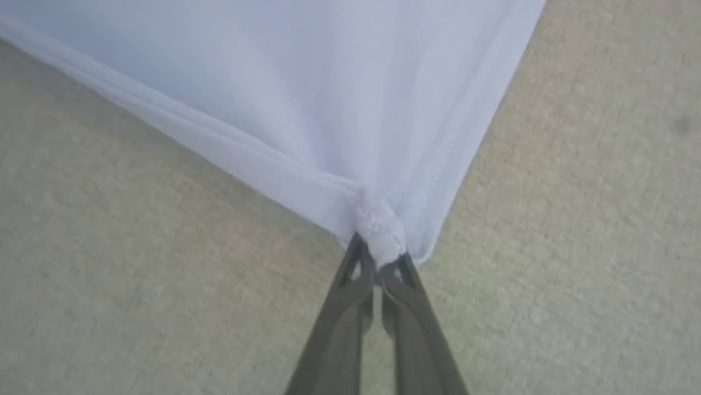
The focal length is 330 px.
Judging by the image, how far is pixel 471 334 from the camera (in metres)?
0.128

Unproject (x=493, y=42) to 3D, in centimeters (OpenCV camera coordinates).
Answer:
(6.7, -7.3, 15.2)

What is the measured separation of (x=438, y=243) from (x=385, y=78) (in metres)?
0.077

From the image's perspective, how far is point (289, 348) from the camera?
13.5 cm

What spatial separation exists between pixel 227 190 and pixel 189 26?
8.2cm

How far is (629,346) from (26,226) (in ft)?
0.885

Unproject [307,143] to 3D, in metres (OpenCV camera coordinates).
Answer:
(-0.019, -0.023, 0.145)

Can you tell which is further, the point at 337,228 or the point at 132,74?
the point at 132,74

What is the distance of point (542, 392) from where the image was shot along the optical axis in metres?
0.122

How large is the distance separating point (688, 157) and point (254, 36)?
21.3cm

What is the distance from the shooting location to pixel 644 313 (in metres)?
0.127

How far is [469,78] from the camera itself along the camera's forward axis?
148 mm

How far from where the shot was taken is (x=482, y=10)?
6.10 inches

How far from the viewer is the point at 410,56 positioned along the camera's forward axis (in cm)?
15.1

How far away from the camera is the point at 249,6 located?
0.159 metres

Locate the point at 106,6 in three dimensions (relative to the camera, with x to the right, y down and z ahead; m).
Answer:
(-0.118, -0.092, 0.160)

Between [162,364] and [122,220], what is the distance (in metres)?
0.065

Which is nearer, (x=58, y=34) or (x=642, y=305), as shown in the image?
(x=642, y=305)

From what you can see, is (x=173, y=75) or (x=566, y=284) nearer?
(x=566, y=284)

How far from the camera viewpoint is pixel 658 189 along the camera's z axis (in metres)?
0.139

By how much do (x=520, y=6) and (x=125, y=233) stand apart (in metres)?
0.213
